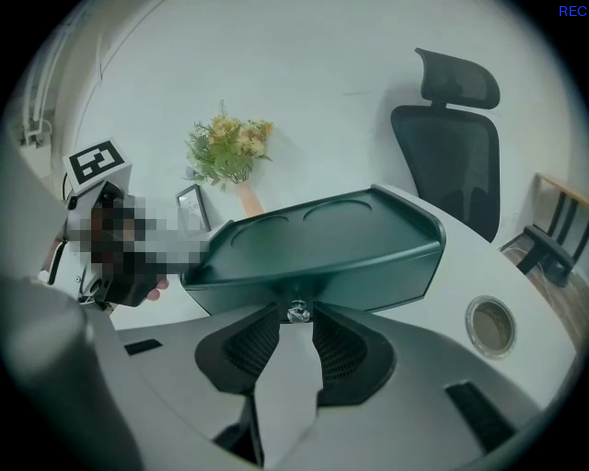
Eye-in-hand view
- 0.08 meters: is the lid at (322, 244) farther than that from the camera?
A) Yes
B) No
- A
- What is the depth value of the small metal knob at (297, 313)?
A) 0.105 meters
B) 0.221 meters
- A
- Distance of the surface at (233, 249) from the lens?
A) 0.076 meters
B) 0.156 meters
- B
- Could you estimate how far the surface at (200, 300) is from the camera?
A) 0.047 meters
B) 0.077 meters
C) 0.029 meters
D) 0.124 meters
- D
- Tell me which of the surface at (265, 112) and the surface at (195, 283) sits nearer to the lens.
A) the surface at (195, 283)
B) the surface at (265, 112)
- A
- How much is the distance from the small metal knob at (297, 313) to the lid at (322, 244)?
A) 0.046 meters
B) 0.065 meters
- B
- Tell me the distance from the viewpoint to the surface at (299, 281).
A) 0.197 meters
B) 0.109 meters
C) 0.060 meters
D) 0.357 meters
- B
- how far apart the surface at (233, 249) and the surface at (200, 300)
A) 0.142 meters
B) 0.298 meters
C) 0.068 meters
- C
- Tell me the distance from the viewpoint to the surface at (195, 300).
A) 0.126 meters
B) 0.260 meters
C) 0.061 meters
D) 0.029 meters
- A
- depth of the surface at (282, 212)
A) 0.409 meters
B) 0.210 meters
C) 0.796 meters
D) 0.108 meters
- B
